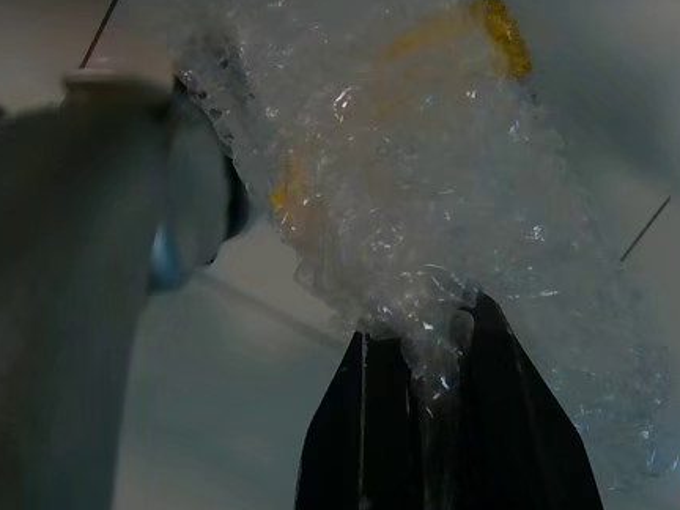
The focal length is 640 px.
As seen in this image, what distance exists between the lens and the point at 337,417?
3.06 inches

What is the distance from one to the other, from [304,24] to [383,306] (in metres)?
0.06

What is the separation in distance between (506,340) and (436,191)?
0.03m

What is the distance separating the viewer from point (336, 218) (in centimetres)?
9.9

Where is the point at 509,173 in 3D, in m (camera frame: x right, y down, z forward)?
(0.033, -0.016, 0.120)

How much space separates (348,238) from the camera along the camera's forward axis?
96mm

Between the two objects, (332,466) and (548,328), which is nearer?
(332,466)

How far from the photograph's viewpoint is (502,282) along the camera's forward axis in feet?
0.36

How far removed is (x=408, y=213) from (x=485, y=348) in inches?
1.01

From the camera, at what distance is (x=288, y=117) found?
112 millimetres

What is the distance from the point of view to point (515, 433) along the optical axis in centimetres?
7.4

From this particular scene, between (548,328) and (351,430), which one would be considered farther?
(548,328)

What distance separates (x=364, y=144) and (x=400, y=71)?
0.065 ft

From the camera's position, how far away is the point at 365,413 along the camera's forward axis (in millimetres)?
77

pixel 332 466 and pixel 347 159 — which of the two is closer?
pixel 332 466

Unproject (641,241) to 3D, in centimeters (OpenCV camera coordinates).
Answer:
(36.9, -1.6, 76.1)

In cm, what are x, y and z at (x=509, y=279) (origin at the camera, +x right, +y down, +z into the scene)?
(3.0, 0.4, 11.2)

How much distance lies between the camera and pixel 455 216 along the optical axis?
0.339 ft

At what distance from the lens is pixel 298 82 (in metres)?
0.12

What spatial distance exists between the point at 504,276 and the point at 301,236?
36mm
